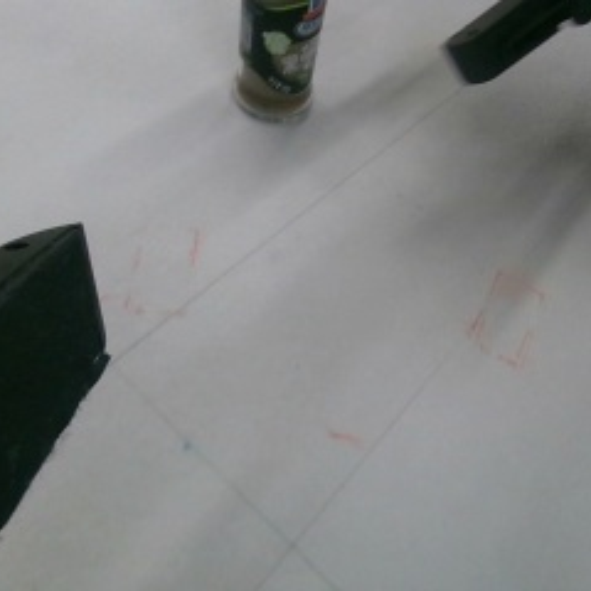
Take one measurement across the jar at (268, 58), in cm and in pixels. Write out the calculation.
True size ≈ 3.3 cm
Opposite edges: (242, 56), (313, 62)
Size in the image = sqrt((313 - 242)^2 + (62 - 56)^2) = 71 px
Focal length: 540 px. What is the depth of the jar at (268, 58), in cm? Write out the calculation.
Depth = focal length * true size / size in the image = 540 * 3.3 / 71 = 25.1 cm
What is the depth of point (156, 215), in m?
0.232
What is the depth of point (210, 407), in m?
0.195
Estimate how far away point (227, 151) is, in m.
0.259
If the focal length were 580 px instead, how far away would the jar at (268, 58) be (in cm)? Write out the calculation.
Depth = focal length * true size / size in the image = 580 * 3.3 / 71 = 27.0 cm
